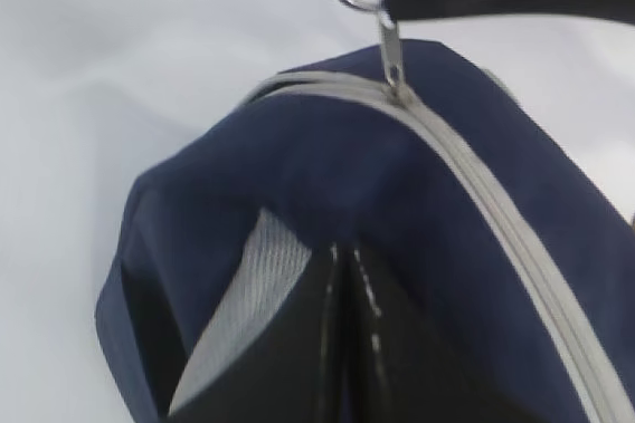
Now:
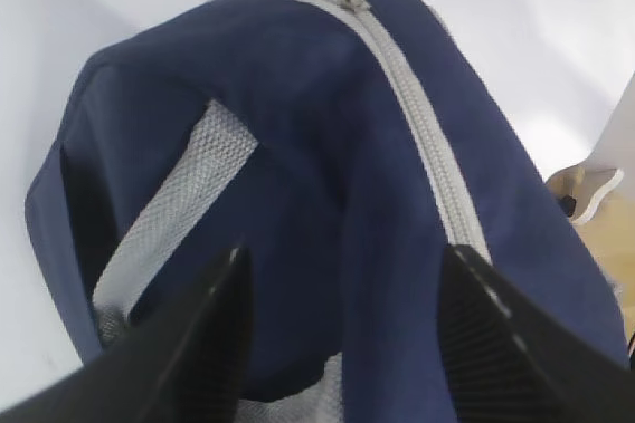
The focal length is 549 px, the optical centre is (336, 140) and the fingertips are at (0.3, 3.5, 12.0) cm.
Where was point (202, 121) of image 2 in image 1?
[255, 231]
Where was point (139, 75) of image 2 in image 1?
[183, 194]
